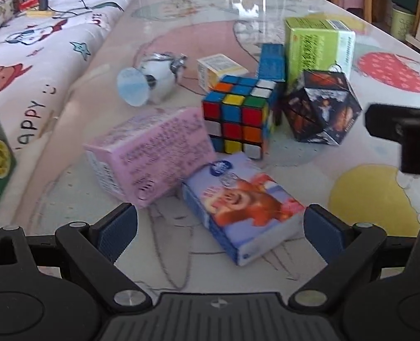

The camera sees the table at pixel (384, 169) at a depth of 23.3cm.
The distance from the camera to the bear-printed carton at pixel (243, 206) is 18.7cm.
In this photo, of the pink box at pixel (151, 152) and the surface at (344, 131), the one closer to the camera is the pink box at pixel (151, 152).
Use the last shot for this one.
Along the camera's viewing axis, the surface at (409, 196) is 20.7cm out.
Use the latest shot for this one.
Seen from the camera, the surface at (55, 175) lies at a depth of 25.6cm.
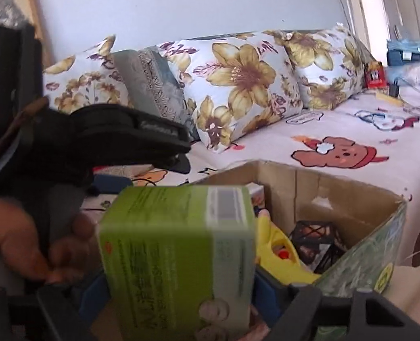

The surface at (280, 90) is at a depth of 102.8cm.
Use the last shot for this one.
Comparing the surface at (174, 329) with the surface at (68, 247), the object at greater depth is the surface at (68, 247).
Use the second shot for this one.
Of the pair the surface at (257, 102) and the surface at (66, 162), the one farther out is the surface at (257, 102).
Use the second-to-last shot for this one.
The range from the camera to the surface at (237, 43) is 46.6cm.
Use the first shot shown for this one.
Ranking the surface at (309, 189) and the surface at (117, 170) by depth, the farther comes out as the surface at (309, 189).
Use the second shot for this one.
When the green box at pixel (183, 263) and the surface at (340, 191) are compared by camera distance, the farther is the surface at (340, 191).
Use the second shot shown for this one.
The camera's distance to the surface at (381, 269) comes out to 21.5cm.
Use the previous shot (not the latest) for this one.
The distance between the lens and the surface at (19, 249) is 7.7cm.
